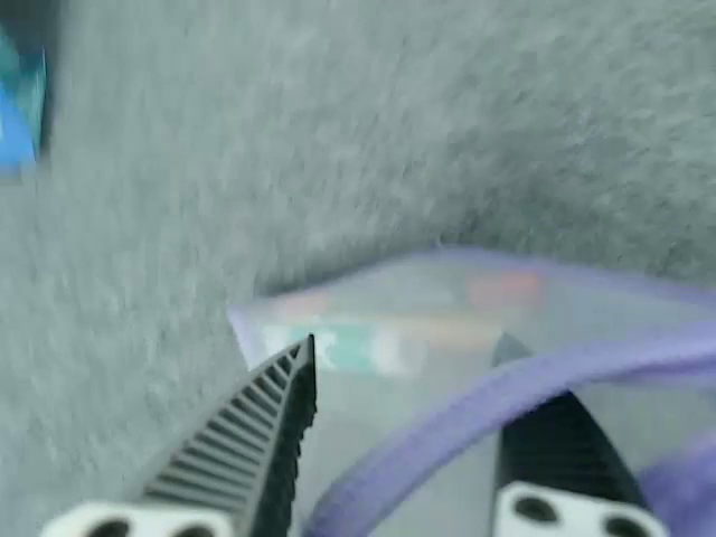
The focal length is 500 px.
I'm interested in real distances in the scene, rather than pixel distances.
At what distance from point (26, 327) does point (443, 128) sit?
0.986ft

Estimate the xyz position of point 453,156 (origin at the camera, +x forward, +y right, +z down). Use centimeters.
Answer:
(31.1, 6.1, -7.0)

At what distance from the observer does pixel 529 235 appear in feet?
0.96

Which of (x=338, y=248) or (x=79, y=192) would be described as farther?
(x=79, y=192)

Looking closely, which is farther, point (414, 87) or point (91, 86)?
point (91, 86)

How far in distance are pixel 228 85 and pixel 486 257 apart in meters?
0.21

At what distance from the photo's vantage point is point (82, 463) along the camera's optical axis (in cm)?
30.7

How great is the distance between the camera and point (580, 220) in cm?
28.8

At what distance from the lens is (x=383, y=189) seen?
0.31m

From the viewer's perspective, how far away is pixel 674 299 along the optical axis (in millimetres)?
268

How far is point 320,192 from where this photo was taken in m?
0.32

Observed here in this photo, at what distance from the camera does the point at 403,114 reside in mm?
323

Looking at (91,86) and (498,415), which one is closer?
(498,415)

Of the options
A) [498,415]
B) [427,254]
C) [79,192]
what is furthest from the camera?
[79,192]

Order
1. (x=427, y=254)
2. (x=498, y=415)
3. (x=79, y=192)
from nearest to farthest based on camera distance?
(x=498, y=415) < (x=427, y=254) < (x=79, y=192)

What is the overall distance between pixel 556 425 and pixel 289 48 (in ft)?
1.06

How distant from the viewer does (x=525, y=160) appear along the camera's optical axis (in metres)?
0.30

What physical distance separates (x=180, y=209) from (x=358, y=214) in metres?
0.12

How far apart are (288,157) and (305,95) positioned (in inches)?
1.75

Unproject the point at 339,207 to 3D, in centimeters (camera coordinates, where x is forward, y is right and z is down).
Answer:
(31.6, -1.0, -3.9)

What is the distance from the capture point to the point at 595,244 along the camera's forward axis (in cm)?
28.4

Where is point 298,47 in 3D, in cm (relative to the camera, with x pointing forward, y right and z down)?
(34.5, -3.9, -15.1)

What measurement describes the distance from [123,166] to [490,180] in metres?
0.24
